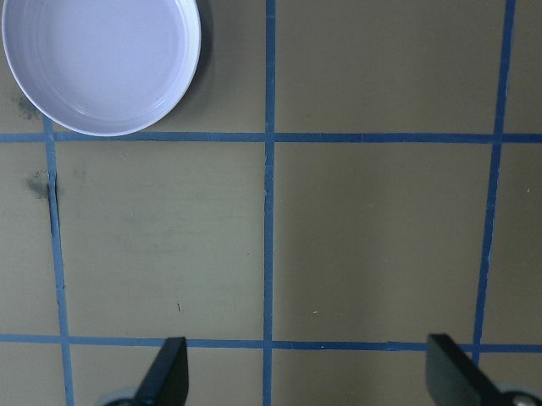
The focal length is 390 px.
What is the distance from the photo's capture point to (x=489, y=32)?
15.49 inches

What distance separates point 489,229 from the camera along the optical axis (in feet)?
1.394

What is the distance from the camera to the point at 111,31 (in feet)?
1.321

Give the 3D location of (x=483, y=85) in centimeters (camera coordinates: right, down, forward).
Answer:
(21.4, -11.9, 40.2)

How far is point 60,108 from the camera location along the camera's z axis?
1.319 ft

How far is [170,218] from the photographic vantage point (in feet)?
1.424

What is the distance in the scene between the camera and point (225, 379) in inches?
18.22

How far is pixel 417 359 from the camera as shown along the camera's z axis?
0.452 metres

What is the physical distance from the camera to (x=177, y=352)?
132 mm

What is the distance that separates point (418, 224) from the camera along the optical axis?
1.399 feet

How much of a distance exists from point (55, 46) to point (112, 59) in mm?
60

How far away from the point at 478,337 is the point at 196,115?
15.82 inches

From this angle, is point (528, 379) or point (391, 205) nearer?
point (391, 205)

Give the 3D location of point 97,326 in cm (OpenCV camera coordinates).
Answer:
(-20.8, 14.7, 45.7)

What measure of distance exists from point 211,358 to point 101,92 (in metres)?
0.322

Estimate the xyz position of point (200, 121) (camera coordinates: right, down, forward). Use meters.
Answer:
(-0.080, -0.084, 0.416)

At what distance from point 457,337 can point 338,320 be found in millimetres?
138

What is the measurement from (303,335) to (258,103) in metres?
0.265

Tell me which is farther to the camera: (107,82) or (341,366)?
(341,366)

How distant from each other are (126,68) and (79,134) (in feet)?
0.288
